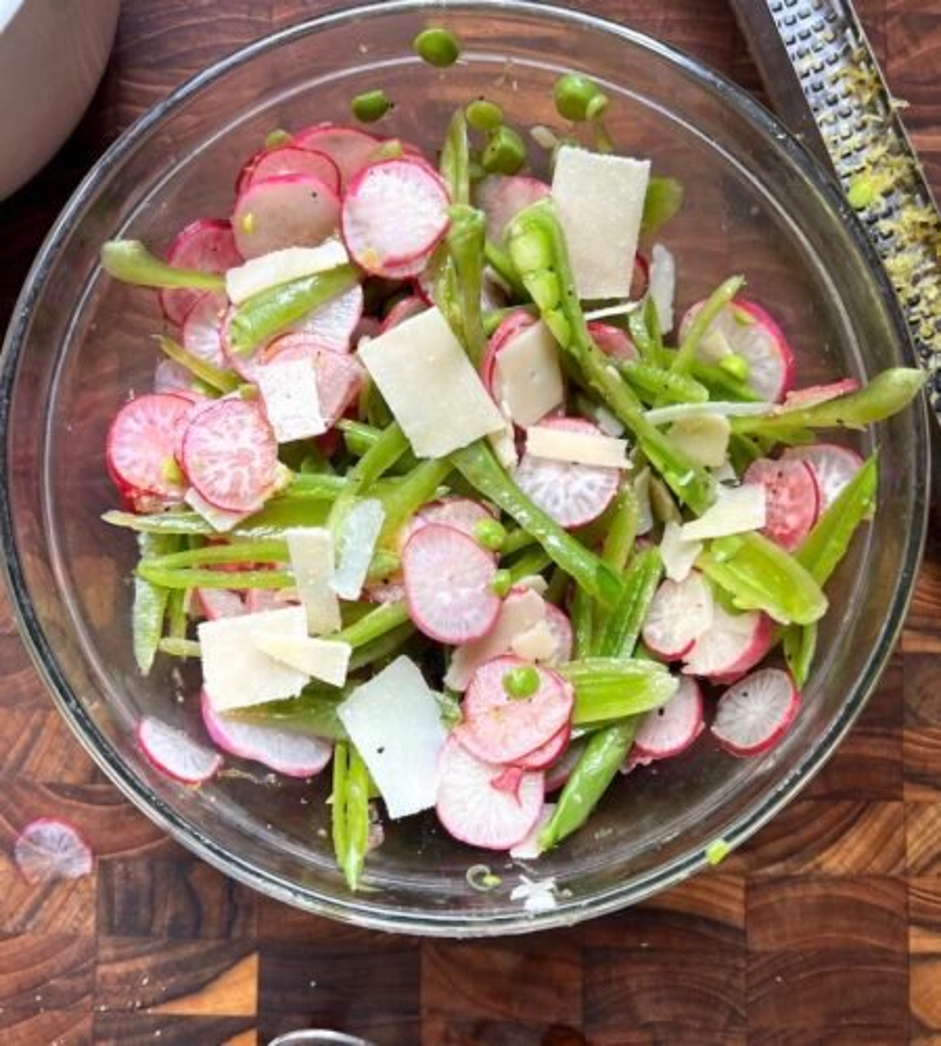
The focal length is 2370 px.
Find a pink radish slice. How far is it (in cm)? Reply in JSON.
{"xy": [266, 743], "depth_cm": 59.1}
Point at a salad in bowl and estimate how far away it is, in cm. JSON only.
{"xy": [473, 482], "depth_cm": 57.3}
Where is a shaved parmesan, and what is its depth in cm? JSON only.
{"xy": [398, 735], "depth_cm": 57.6}
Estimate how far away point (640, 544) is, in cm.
59.0
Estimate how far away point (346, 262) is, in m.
0.583
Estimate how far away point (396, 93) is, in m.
0.616
